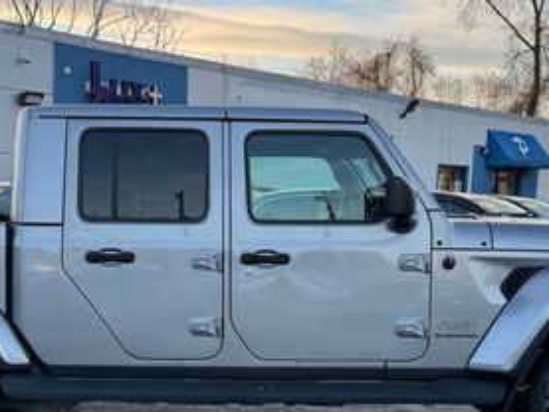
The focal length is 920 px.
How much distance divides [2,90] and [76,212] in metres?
13.6

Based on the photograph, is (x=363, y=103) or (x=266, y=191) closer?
(x=266, y=191)

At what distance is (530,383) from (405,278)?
107 cm

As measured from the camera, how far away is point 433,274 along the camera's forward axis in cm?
471

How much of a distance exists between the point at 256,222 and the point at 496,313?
4.29 feet

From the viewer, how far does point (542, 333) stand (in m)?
4.66

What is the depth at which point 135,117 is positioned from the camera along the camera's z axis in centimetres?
478

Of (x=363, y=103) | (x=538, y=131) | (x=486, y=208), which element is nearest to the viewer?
(x=486, y=208)

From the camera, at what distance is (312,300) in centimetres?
466

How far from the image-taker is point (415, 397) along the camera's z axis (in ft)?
15.3

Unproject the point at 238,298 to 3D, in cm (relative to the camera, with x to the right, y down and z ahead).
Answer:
(-18, 47, 463)

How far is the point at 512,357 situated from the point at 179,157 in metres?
1.97

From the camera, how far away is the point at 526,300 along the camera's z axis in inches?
187

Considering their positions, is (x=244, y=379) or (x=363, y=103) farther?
(x=363, y=103)

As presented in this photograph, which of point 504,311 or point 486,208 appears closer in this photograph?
point 504,311

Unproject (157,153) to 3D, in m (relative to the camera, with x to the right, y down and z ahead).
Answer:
(-0.61, -0.27, 4.77)

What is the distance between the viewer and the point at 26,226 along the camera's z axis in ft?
15.1

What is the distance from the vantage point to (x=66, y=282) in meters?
4.57

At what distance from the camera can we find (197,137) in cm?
479

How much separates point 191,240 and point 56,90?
14302 millimetres

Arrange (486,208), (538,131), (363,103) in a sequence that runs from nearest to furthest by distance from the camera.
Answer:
1. (486,208)
2. (363,103)
3. (538,131)

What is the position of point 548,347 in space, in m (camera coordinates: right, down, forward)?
(1.45, 0.76, 4.96)

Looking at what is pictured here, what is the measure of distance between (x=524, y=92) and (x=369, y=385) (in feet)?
150
